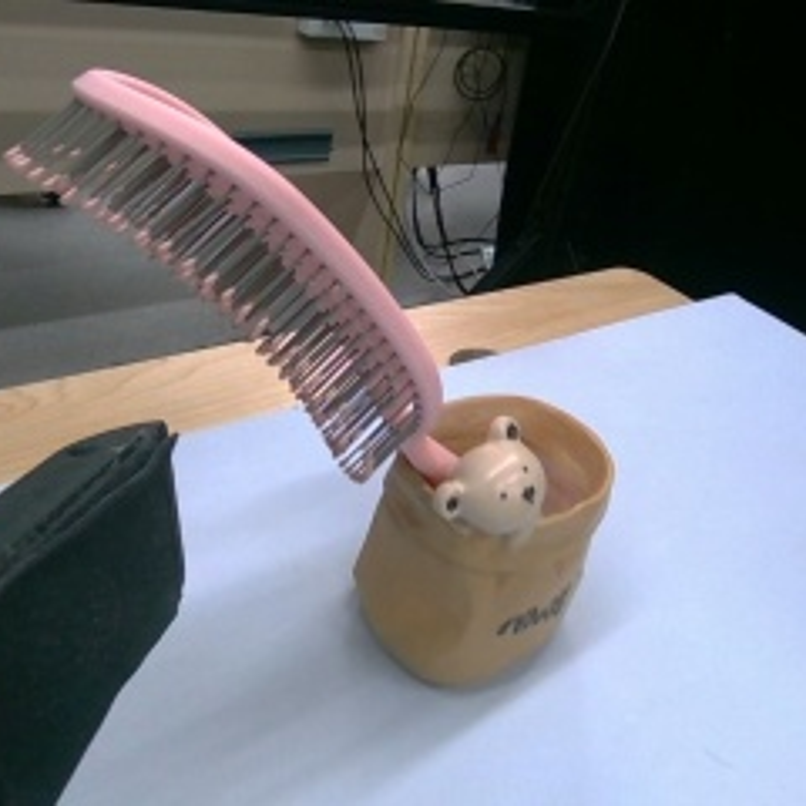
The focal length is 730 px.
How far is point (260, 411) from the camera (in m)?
0.384
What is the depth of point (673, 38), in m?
1.343
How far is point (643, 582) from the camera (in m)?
0.317
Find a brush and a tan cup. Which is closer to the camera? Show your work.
Brush: pixel (139, 162), depth ≈ 14.5 cm
Tan cup: pixel (468, 592), depth ≈ 23.1 cm
Comparison: 14.5 < 23.1
Closer: brush
